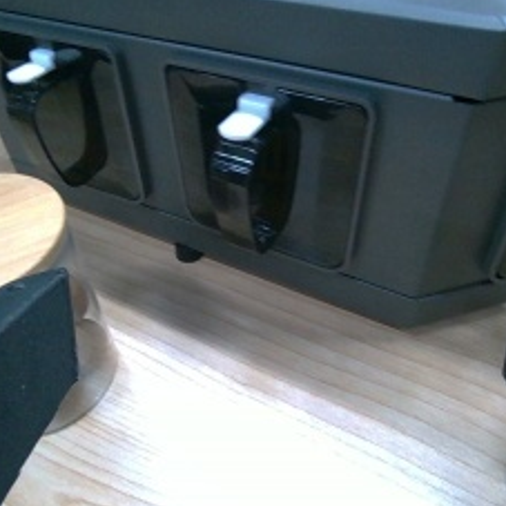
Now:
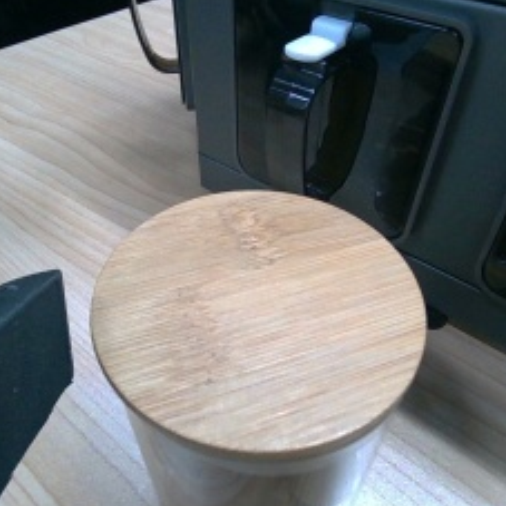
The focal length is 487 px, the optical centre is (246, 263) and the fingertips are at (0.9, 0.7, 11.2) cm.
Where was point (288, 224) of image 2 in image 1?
out of view
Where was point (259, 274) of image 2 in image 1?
out of view
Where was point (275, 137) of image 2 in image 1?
[23, 138]
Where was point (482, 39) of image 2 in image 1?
[125, 55]
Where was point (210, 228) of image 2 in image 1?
out of view
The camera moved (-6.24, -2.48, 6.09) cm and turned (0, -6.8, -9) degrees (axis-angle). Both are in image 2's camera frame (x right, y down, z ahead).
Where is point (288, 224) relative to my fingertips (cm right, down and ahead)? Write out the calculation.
Match in image 1: out of view, so can't triangulate
Depth by eye ≈ 9.4 cm
Right of the camera = (x - centre x) × depth / focal length = (288 - 246) × 9.4 / 487 = 0.8 cm
Down from the camera = (y - centre y) × depth / focal length = (224 - 263) × 9.4 / 487 = -0.8 cm
From the fingertips = (right, down, depth) - fingertips = (0.8, -0.8, 9.4) - (0.9, 0.7, 11.2) = (-0.1, -1.5, -1.8) cm
If I closed now, would that point be between the fingertips? no
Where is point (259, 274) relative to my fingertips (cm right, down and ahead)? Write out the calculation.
Match in image 1: out of view, so can't triangulate
Depth by eye ≈ 8.5 cm
Right of the camera = (x - centre x) × depth / focal length = (259 - 246) × 8.5 / 487 = 0.2 cm
Down from the camera = (y - centre y) × depth / focal length = (274 - 263) × 8.5 / 487 = 0.2 cm
From the fingertips = (right, down, depth) - fingertips = (0.2, 0.2, 8.5) - (0.9, 0.7, 11.2) = (-0.7, -0.5, -2.7) cm
If I closed now, would that point be between the fingertips? maybe
